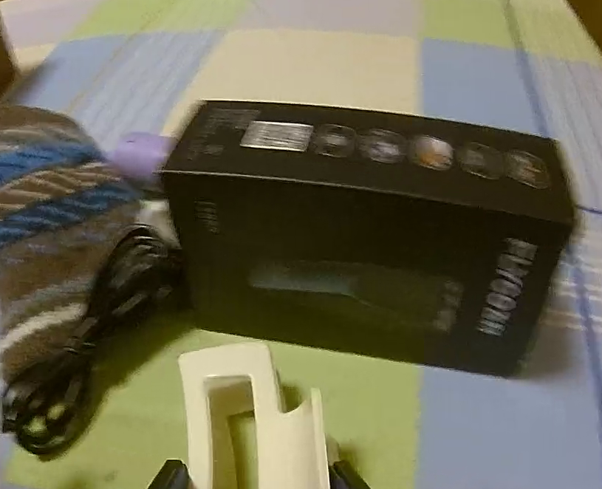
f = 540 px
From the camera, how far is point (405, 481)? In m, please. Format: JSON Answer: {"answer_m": 0.171}
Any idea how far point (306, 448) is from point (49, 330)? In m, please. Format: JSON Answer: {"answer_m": 0.118}
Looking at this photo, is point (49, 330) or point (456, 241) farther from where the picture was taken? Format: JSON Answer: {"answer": "point (49, 330)"}
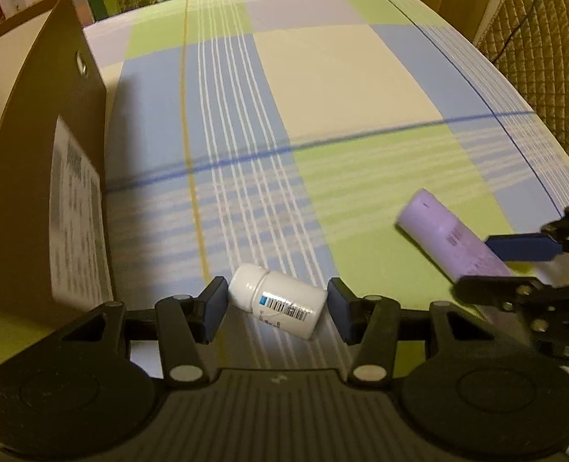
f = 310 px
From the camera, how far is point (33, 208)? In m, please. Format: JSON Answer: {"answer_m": 0.096}
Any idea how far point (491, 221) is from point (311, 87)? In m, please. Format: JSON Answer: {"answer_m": 0.188}
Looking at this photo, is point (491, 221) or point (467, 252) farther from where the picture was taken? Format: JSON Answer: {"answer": "point (491, 221)"}
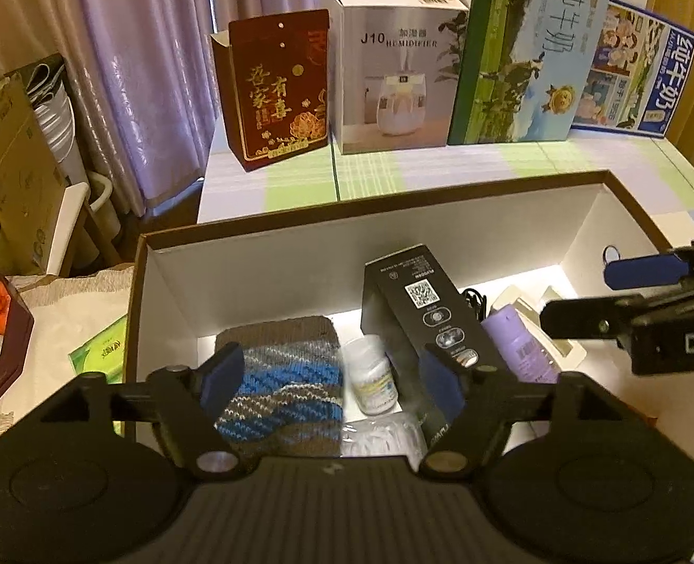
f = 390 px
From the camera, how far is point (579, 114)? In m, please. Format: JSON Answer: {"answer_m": 0.488}
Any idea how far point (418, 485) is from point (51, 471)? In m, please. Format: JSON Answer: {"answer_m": 0.063}
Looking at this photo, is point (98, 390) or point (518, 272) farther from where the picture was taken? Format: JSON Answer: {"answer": "point (518, 272)"}
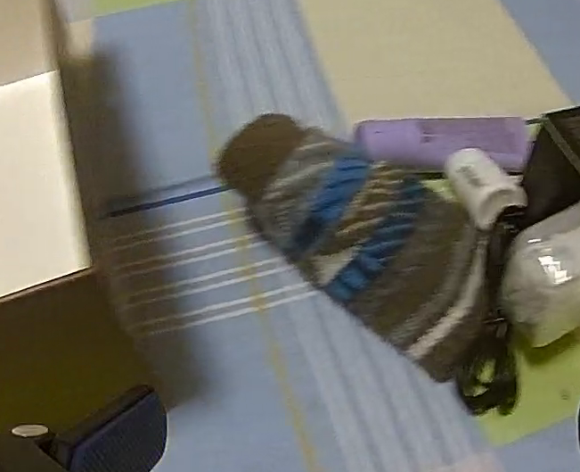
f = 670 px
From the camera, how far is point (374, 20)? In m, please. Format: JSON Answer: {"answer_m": 0.437}
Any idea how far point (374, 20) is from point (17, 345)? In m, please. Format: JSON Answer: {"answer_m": 0.333}
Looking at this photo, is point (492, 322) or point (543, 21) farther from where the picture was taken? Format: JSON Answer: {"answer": "point (543, 21)"}
